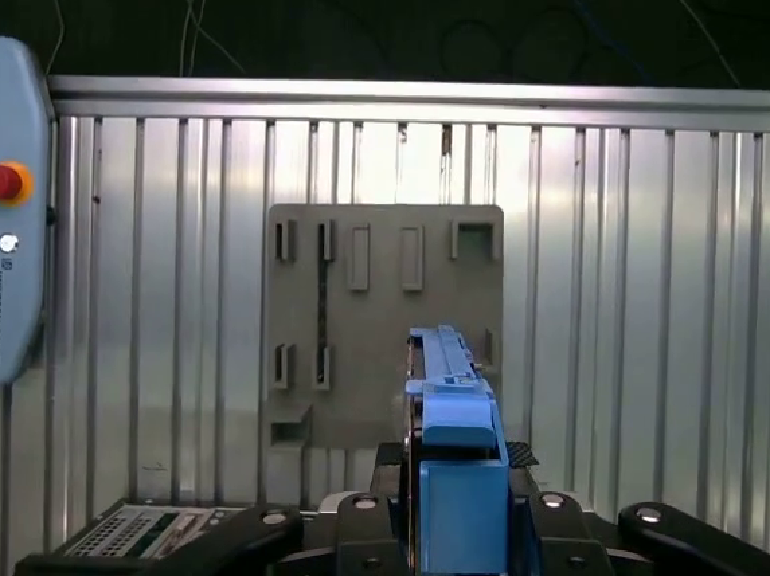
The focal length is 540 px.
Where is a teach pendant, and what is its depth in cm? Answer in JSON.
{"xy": [10, 200], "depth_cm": 44.5}
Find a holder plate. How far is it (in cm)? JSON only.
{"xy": [385, 269], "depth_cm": 47.0}
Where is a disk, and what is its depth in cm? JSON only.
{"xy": [450, 403], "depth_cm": 13.1}
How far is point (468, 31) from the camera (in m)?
1.314
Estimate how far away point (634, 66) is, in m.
1.304
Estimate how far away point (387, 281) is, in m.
0.471
